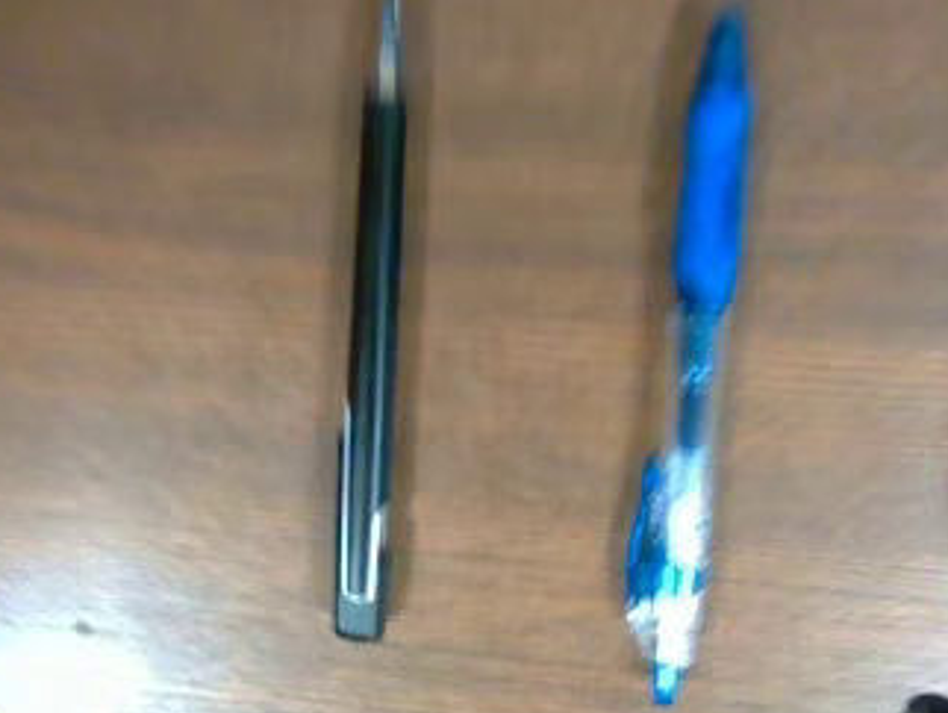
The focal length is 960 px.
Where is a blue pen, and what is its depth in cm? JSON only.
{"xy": [666, 570], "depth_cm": 20.5}
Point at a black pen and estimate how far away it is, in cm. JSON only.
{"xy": [366, 481], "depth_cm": 20.9}
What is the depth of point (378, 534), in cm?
21.2
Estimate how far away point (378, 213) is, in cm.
19.5
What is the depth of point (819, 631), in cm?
21.0
